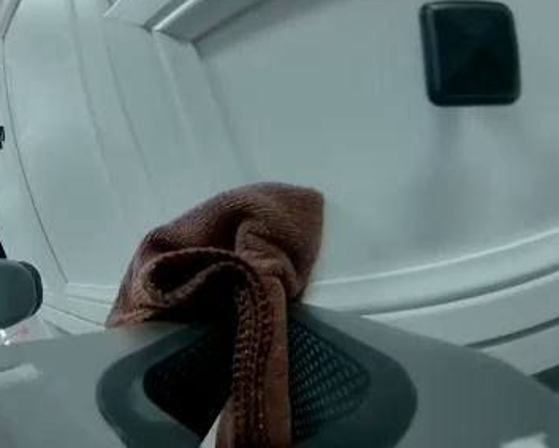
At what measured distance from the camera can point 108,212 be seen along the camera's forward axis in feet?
0.493

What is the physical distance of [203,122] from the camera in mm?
93

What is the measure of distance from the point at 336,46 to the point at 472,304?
0.117m

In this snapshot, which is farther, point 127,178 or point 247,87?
point 127,178

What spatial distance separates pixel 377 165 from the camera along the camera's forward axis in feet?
0.274

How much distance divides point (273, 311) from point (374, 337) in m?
0.040

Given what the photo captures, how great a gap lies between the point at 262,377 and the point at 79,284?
25.3 centimetres

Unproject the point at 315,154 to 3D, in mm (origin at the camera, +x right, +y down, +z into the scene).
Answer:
(14, -27, 89)

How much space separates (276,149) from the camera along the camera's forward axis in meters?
0.093

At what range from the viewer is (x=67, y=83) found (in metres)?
0.120

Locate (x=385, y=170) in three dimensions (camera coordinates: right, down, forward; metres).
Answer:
(0.040, -0.019, 0.083)

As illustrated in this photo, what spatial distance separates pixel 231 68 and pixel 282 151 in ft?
0.134

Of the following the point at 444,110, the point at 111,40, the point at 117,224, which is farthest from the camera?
the point at 117,224

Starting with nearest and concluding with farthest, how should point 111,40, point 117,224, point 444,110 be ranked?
point 444,110 → point 111,40 → point 117,224

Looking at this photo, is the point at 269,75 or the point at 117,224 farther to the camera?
the point at 117,224

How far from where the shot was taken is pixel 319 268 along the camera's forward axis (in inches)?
4.28

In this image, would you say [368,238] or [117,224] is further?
[117,224]

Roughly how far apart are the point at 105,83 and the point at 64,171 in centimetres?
10.8

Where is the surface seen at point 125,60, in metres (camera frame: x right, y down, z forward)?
(-0.079, -0.081, 0.091)

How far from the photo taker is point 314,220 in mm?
98

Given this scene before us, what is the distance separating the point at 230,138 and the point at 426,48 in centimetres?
7.9

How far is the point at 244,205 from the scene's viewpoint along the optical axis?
10.1cm

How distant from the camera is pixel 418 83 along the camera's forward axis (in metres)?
0.067
